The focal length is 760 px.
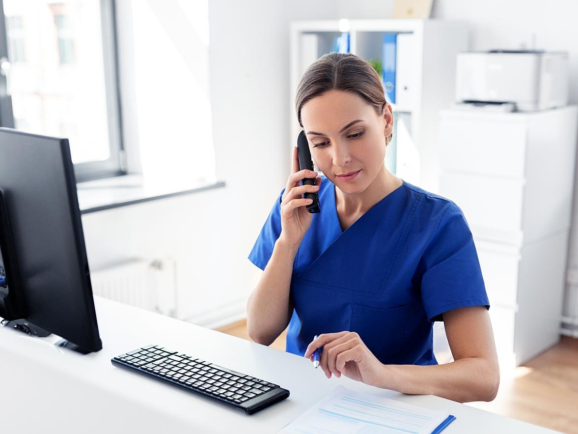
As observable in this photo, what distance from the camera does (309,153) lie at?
5.37 ft

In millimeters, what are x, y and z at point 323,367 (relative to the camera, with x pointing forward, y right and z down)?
(1226, 56, 244)

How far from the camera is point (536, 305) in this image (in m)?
3.54

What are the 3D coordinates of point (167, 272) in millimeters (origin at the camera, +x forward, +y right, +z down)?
(3520, -567, 259)

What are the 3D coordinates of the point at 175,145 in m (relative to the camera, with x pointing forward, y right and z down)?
(3.80, -0.57, -0.36)

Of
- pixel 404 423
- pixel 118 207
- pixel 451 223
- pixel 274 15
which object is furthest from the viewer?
pixel 274 15

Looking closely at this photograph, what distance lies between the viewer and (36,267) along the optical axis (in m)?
1.31

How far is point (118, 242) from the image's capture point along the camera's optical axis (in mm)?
3358

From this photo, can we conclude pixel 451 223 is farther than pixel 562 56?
No

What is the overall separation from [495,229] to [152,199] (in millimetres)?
1534

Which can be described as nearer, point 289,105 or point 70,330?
point 70,330

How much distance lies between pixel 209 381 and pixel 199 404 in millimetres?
78

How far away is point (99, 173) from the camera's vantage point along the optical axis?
3730mm

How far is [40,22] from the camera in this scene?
3.45 meters

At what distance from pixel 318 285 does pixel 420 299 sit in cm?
22

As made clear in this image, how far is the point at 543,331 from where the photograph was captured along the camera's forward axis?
3626 millimetres

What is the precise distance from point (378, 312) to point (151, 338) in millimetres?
480

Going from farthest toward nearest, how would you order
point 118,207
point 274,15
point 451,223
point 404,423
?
point 274,15
point 118,207
point 451,223
point 404,423

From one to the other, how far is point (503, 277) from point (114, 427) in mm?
3024

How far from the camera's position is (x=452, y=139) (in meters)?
3.42

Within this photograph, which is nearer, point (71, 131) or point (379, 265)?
point (379, 265)

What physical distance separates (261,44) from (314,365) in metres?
2.83

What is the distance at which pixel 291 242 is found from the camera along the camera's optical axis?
163 centimetres
